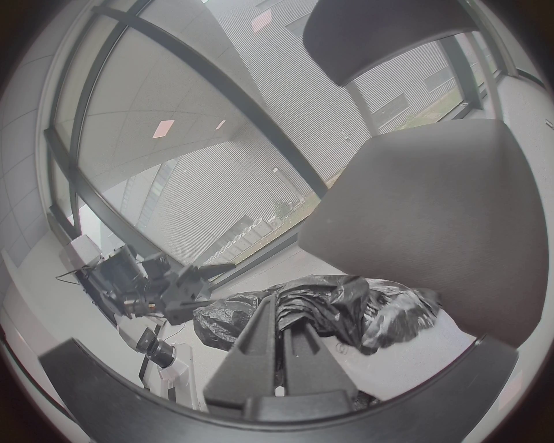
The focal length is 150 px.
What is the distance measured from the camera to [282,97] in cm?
59.9

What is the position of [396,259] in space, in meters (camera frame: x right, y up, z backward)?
(0.117, -0.036, -0.118)

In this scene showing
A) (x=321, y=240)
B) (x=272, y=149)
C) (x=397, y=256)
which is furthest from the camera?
(x=272, y=149)

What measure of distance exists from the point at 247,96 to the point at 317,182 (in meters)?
0.495

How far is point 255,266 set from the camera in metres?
1.106

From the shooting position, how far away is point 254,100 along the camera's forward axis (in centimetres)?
50.4

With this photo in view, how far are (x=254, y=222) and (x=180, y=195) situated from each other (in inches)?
21.81

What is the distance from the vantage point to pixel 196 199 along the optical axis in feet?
3.066

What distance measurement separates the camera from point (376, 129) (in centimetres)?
66.1

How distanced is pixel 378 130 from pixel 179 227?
4.951 ft

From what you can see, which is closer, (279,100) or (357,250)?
(357,250)

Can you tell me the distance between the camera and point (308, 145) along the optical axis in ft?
2.442

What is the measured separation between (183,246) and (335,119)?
1449mm

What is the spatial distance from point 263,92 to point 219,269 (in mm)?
790

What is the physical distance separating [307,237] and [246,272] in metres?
1.012

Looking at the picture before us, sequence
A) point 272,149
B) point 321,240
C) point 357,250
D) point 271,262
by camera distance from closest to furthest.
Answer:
1. point 357,250
2. point 321,240
3. point 272,149
4. point 271,262

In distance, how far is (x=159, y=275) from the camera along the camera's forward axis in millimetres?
185

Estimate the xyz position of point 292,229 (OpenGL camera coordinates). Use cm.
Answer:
(11.2, -4.6, -103.2)

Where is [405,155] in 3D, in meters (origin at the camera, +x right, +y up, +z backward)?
(0.211, 0.108, -0.182)

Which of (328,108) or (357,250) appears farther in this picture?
(328,108)

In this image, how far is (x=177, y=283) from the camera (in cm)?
18.0

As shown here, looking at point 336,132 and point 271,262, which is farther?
point 271,262

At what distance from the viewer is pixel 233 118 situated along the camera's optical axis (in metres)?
0.687
